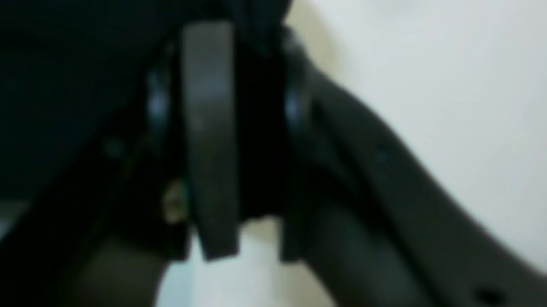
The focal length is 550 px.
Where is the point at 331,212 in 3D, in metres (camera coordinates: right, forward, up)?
(0.009, 0.085, -0.009)

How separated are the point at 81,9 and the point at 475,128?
5.00 inches

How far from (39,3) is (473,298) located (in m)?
0.11

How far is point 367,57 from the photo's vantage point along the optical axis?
16.1cm

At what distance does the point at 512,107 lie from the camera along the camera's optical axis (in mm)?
186

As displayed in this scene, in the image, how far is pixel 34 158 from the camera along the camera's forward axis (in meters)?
0.13

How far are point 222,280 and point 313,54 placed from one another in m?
0.07

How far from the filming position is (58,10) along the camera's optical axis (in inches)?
4.78

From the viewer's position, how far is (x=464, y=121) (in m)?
0.18

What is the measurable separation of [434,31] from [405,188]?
10.5cm

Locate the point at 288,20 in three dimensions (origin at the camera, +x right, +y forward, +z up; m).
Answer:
(0.004, 0.148, 0.036)

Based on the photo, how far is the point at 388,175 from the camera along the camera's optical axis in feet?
0.25

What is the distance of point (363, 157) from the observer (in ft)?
0.26

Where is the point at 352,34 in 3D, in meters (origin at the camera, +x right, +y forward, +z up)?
(0.022, 0.157, 0.034)

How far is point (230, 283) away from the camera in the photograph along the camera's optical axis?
16.1cm

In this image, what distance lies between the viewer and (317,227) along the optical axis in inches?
3.66
